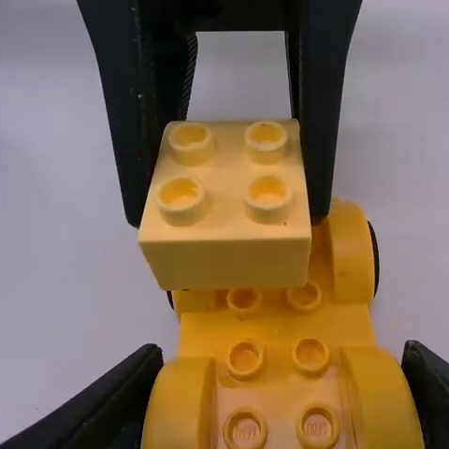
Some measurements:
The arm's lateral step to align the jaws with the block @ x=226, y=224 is 1.1 centimetres to the left.
